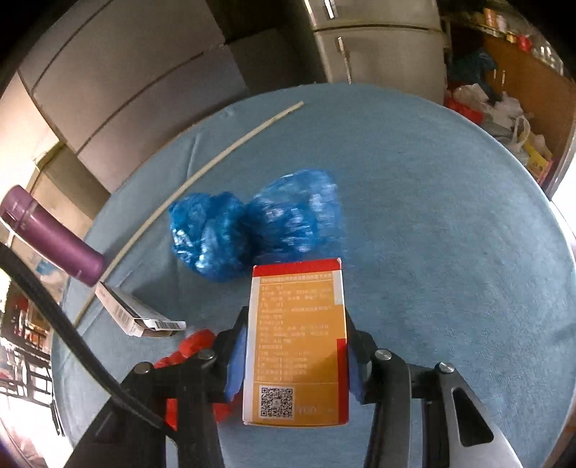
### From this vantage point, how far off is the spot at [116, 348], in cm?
Approx. 17.8 centimetres.

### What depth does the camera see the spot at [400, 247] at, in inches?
Approx. 5.9 inches.

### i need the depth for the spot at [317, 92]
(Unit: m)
Approx. 0.337 metres.

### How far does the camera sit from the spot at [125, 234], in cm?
Approx. 28.0 centimetres.

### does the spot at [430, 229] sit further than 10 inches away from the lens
No.

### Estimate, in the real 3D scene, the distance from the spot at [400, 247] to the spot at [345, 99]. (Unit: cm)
Approx. 29.3 centimetres.

